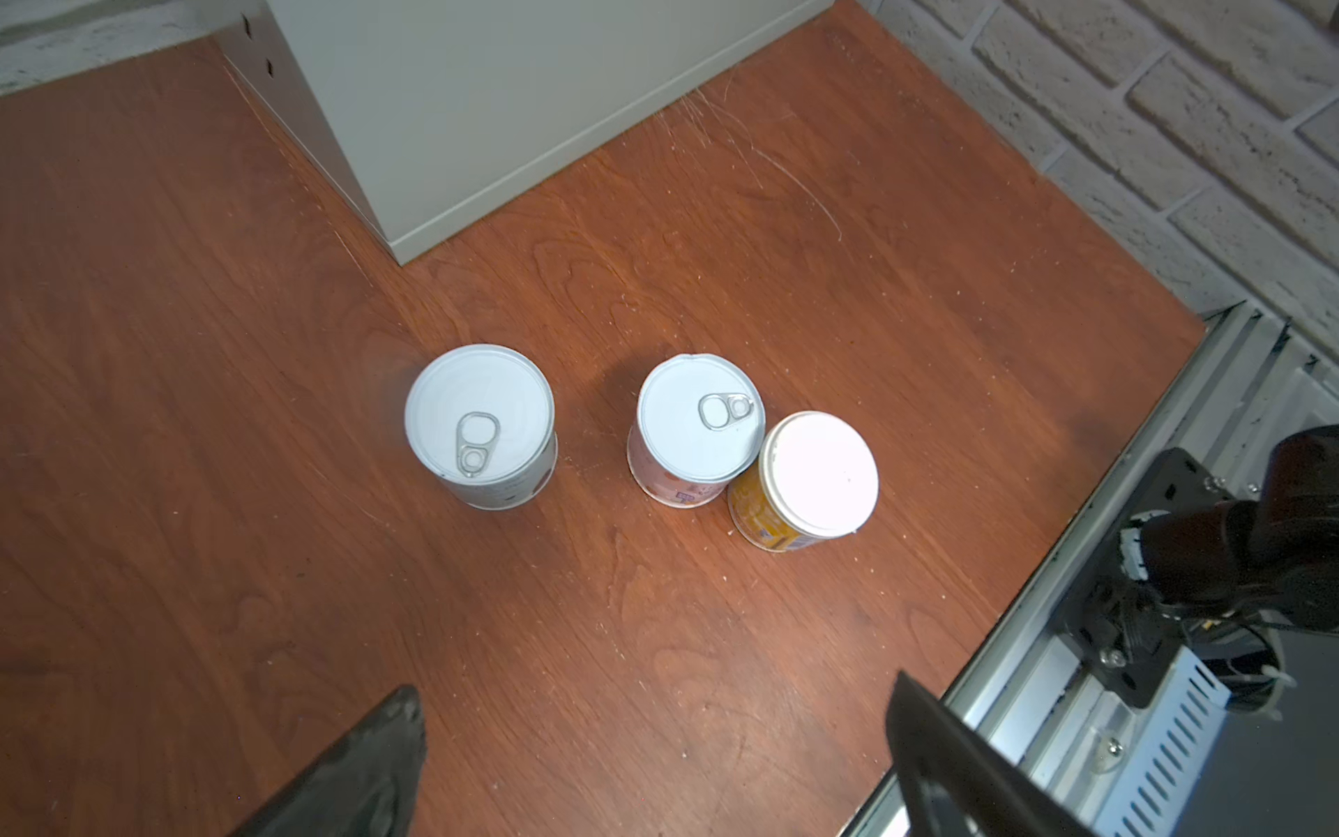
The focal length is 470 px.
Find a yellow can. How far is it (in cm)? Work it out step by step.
Position in the image: (806, 495)
Opposite edges: (759, 453), (858, 527)
Size in pixels = √((858 − 759)² + (527 − 453)²) = 124 px
Real size ≈ 6.3 cm
Distance = focal length × real size / size in pixels = 470 × 6.3 / 124 = 23.9 cm
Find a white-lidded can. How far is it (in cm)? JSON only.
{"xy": [481, 434], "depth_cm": 24.9}
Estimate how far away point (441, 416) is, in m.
0.248
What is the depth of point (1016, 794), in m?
0.064
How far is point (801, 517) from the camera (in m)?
0.247
